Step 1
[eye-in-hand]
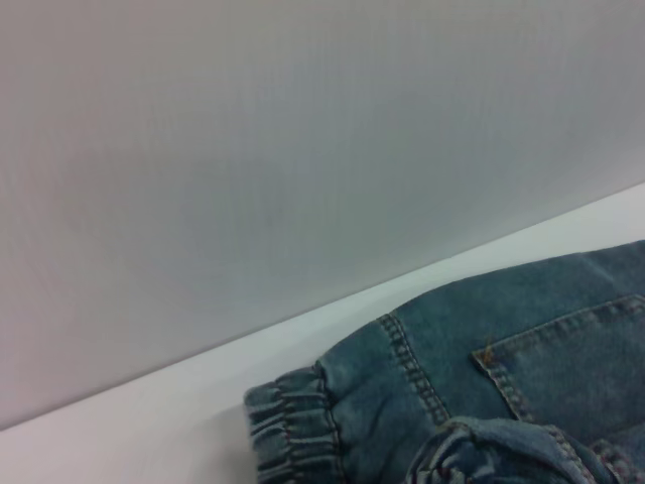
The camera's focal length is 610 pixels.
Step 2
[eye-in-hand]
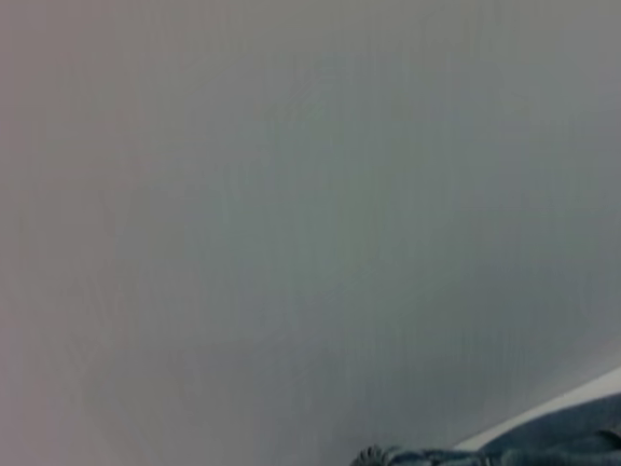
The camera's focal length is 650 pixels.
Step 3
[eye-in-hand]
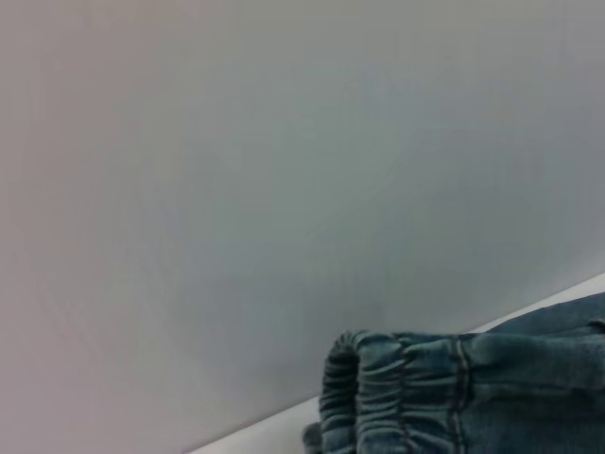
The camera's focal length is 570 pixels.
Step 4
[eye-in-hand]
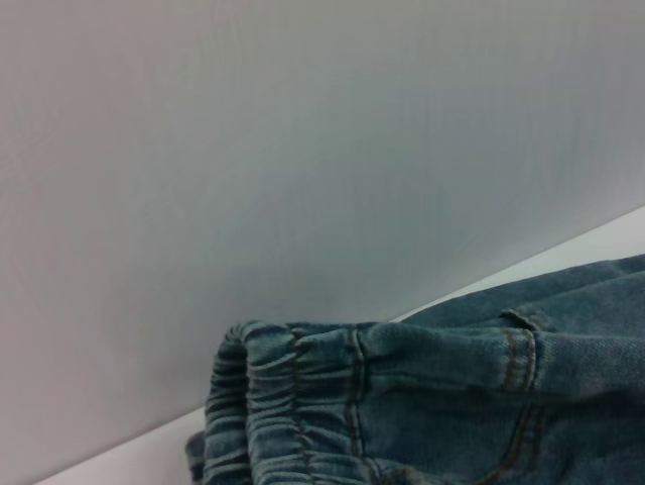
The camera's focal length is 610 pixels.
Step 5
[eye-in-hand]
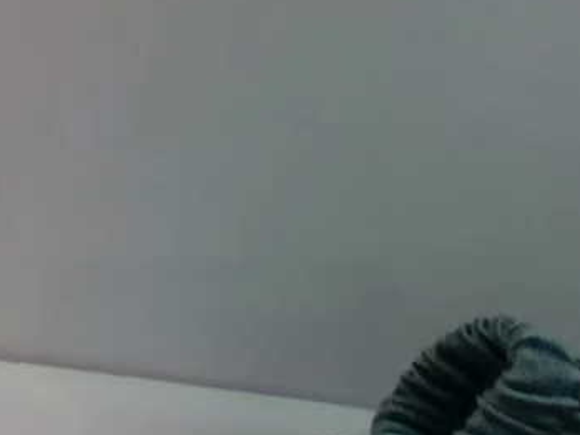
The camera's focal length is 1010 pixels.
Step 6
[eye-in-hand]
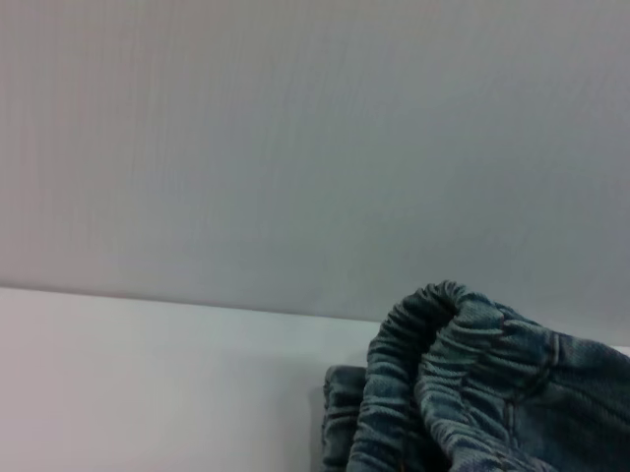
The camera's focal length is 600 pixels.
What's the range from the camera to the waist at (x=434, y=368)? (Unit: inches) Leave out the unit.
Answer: 8.7
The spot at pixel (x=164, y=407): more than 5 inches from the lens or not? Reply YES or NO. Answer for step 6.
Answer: YES
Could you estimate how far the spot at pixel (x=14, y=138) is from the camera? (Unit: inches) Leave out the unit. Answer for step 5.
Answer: 10.1
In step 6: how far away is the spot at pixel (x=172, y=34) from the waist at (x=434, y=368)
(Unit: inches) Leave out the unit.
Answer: 6.1
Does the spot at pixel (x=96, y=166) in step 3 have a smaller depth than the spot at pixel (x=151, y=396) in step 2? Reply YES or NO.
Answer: YES
